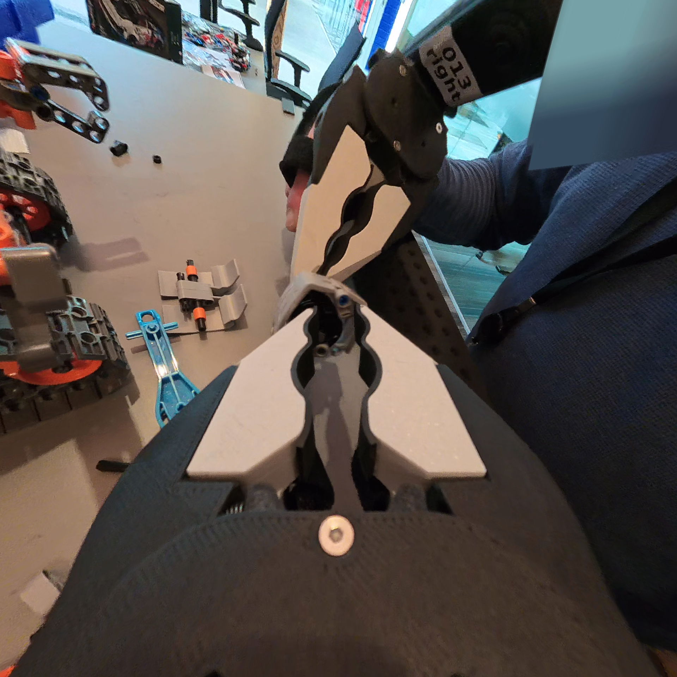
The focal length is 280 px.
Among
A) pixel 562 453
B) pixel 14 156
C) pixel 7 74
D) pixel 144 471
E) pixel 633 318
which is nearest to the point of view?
pixel 144 471

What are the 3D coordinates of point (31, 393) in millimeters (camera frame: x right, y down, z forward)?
(-155, 28, 143)

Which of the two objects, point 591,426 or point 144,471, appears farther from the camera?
point 591,426

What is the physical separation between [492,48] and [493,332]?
0.22 metres

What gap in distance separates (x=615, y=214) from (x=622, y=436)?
160mm

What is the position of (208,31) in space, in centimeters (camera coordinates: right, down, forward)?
(-76.8, -181.0, 167.5)

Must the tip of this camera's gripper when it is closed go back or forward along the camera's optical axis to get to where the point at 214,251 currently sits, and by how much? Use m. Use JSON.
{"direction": "forward", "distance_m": 0.092}

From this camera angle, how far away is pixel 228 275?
219mm

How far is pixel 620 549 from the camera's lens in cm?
20.4

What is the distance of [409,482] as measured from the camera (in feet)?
0.21

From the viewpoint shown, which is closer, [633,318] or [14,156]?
[14,156]

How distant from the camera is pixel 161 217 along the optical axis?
24.3 cm

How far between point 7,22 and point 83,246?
242 mm

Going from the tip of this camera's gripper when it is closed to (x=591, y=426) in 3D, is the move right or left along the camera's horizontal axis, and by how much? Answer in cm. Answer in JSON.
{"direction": "right", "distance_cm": 18.0}

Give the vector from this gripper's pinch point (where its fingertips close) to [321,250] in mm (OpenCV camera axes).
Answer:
(-10, -35, 10)

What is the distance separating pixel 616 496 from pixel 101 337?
12.91 inches

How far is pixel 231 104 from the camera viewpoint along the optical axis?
1.302 ft

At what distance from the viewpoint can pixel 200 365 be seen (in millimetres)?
188

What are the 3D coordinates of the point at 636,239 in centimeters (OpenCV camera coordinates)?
(21.1, -7.0, 20.0)

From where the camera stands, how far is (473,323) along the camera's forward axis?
2.20 meters

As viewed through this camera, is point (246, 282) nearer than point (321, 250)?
No

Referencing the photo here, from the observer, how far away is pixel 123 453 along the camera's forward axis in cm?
14.9

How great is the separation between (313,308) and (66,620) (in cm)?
10.7

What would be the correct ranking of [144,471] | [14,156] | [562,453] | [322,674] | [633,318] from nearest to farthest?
[322,674] → [144,471] → [14,156] → [633,318] → [562,453]

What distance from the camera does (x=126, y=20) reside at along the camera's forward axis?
44.70 inches

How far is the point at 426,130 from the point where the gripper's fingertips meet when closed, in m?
0.14

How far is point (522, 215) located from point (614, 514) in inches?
11.79
